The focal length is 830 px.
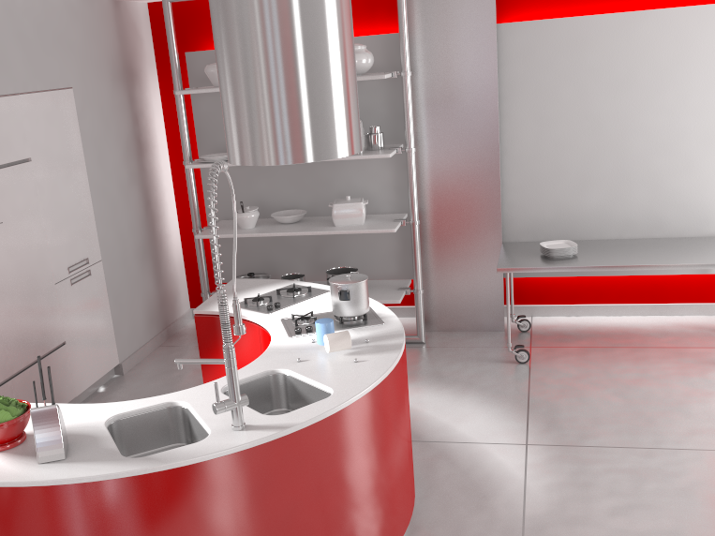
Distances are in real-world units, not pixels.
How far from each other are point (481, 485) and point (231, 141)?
81.0 inches

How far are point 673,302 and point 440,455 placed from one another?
2.79 metres

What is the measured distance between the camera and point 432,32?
580 cm

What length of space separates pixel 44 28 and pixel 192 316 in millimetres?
2804

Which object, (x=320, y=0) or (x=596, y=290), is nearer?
(x=320, y=0)

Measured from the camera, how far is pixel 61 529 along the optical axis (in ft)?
8.72

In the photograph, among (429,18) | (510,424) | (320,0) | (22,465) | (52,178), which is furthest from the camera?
(429,18)

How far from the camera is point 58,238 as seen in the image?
524 centimetres

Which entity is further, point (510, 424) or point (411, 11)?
point (411, 11)

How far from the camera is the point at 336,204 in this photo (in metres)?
5.88

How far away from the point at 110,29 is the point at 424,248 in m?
2.76

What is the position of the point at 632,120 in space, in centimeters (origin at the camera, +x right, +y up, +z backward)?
(187, 100, -575)

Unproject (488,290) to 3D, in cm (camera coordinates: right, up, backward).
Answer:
(97, -17, -619)

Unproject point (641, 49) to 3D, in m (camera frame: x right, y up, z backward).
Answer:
(1.88, 1.45, -5.62)

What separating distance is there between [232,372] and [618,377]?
3.23 meters

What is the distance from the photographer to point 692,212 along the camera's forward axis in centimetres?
582

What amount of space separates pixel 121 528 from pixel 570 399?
10.2ft

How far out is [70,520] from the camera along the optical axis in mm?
2651

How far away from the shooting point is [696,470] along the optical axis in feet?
13.4

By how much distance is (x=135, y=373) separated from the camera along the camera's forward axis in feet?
19.6

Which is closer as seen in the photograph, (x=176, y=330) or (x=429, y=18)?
(x=429, y=18)

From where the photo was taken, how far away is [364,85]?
6.06 metres

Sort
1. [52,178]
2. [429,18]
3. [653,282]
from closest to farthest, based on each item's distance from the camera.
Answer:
[52,178], [429,18], [653,282]
